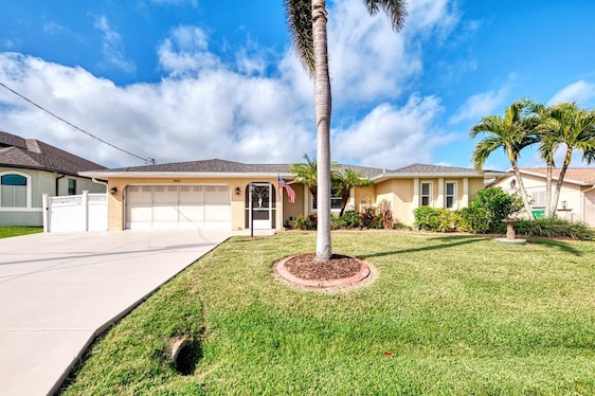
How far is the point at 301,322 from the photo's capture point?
11.1ft

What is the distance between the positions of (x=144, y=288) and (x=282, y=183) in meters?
7.20

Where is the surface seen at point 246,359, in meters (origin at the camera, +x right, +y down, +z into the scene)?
(-0.60, 1.85, 2.71)

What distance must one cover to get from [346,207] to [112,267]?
11707mm

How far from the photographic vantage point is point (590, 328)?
3.51 m

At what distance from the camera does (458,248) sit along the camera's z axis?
24.4 feet

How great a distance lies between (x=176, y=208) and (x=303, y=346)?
37.0ft

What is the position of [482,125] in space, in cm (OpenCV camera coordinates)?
(790, -307, 1123)

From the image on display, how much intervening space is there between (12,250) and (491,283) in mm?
12573

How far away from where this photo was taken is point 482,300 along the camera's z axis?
412 cm

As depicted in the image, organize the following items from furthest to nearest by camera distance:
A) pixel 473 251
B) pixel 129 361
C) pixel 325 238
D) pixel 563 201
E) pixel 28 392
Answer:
pixel 563 201 > pixel 473 251 > pixel 325 238 > pixel 129 361 > pixel 28 392

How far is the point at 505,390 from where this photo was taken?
2437 millimetres

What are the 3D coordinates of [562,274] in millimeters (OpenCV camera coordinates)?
(5418, 1601, 5294)

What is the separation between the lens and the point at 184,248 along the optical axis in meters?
7.49

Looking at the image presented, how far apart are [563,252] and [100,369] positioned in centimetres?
1040

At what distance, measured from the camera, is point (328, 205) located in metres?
5.16

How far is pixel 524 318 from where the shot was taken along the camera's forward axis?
145 inches

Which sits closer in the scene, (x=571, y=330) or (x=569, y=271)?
(x=571, y=330)

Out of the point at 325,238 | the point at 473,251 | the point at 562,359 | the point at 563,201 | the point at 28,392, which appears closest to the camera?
the point at 28,392

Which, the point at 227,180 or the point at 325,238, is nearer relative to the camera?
the point at 325,238

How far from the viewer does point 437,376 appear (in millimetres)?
2567

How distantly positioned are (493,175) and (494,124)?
14.7 ft

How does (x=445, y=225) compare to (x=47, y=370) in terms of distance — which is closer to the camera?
(x=47, y=370)
